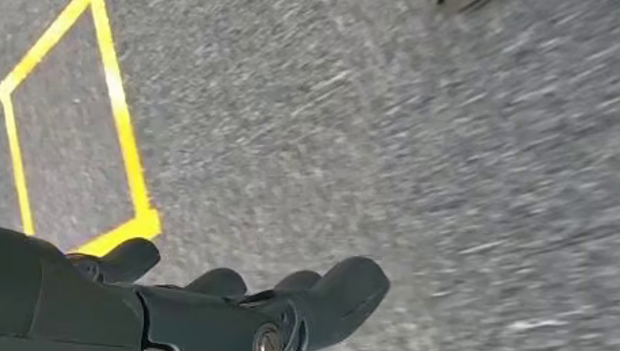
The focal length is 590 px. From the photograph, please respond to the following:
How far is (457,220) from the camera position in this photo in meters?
0.302

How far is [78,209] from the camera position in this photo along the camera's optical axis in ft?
1.761

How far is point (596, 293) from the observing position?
266 millimetres

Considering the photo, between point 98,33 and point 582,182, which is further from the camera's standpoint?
point 98,33

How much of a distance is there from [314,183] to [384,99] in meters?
0.068

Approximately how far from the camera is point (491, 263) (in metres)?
0.292

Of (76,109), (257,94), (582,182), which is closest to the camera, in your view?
(582,182)

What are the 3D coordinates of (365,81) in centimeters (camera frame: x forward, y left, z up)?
(32.9, -2.9, 5.2)

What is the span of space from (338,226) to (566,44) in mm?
151

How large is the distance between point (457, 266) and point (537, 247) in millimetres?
39

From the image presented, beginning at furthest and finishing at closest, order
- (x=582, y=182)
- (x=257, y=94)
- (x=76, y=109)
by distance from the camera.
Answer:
(x=76, y=109) → (x=257, y=94) → (x=582, y=182)

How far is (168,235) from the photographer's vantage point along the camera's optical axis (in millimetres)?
448

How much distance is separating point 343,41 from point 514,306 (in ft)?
0.533

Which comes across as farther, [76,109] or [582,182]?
[76,109]

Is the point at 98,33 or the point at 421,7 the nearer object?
the point at 421,7

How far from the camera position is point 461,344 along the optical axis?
0.994ft

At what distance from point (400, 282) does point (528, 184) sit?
8.4 cm

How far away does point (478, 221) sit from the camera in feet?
0.969

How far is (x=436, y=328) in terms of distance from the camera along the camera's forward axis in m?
0.311

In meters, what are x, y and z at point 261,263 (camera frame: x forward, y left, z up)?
(0.386, 0.033, -0.057)

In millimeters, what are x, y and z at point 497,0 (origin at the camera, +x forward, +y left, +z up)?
(283, -86, 82)

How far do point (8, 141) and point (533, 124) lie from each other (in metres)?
0.585

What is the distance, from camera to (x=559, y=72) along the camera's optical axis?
0.883 ft
